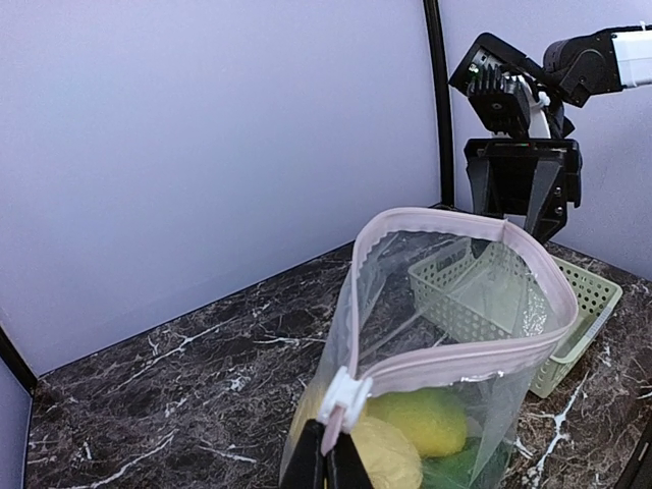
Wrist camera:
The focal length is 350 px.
Input: ok so the point at column 104, row 59 and the point at column 522, row 191, which one is further away from the camera in this shot
Output: the point at column 104, row 59
Input: I'm wondering how far the point at column 316, row 221 is from the point at column 42, row 234.
Output: about 586 mm
Input: Please tell me the depth of the point at column 316, row 221 as seen from the camera.
Output: about 802 mm
Input: The point at column 243, row 216 is it farther from camera than the point at column 42, row 54? (yes/no)
Output: yes
Input: Tell me the distance from the camera to the point at column 22, row 278.
Output: about 502 mm
